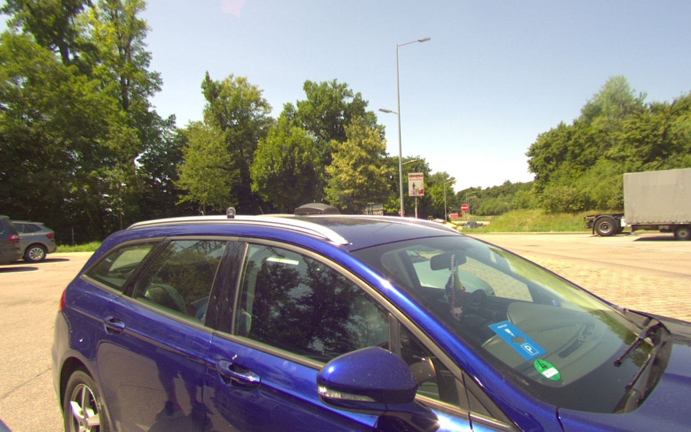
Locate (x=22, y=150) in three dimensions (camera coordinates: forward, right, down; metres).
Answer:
(24.25, -18.62, -3.66)

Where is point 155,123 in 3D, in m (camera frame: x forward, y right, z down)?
(42.26, -18.95, -8.94)

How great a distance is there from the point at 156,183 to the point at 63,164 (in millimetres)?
14092

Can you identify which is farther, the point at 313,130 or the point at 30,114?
the point at 313,130

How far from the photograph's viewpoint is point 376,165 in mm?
24595

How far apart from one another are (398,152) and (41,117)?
1000 inches

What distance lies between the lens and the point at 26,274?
40.6 feet

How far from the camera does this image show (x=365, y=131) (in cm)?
2515

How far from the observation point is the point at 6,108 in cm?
2592

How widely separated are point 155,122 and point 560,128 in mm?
43592

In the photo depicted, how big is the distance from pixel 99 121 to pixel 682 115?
49965 millimetres

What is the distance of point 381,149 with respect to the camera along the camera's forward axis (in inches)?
950

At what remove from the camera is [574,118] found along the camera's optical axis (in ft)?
164

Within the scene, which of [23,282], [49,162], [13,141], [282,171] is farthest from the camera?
[282,171]

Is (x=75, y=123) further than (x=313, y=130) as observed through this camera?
No

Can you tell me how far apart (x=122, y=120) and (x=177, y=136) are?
651 inches

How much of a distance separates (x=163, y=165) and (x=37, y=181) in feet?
41.7

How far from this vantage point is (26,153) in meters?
25.3

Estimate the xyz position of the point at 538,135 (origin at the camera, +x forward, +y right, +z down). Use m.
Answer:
(52.44, 23.32, -9.52)

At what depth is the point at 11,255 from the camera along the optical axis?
12986 mm

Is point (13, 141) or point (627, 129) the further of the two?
point (627, 129)

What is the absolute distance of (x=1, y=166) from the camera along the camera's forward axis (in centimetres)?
2328

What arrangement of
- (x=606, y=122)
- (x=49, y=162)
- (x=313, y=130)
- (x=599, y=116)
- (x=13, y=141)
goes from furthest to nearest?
(x=313, y=130)
(x=599, y=116)
(x=606, y=122)
(x=49, y=162)
(x=13, y=141)
